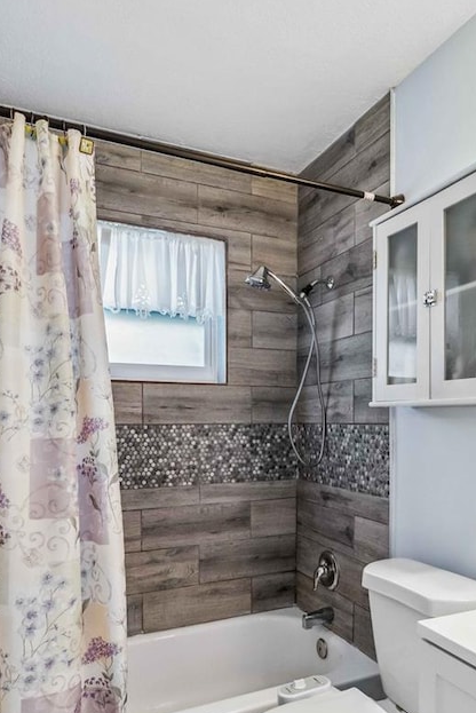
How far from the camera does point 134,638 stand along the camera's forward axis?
6.86ft

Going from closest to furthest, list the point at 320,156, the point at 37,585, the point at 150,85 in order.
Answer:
the point at 37,585, the point at 150,85, the point at 320,156

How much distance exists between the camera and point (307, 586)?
2.29m

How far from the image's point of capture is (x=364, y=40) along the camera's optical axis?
1.74 meters

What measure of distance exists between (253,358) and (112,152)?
1.00 metres

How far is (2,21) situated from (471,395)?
1701mm

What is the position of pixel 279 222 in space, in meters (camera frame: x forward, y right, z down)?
(2.58, 0.20, -0.61)

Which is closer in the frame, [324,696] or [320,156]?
[324,696]

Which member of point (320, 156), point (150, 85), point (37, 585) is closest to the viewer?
point (37, 585)

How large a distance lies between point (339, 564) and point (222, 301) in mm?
1239

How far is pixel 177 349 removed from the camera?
2.40 metres

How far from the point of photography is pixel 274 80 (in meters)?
1.95

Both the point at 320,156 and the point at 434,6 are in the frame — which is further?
the point at 320,156

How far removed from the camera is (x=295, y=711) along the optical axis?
4.42 feet

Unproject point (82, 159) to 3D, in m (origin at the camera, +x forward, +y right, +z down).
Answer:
(1.71, -0.45, -0.56)

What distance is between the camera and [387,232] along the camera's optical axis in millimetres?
1718

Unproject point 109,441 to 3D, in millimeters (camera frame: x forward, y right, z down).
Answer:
(1544, -364, 249)

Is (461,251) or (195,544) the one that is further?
(195,544)

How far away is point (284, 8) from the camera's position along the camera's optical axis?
163 centimetres

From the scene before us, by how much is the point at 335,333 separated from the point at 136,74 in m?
1.15

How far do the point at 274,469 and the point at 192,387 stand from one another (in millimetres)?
539

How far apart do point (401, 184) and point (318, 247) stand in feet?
1.82

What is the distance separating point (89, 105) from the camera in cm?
216
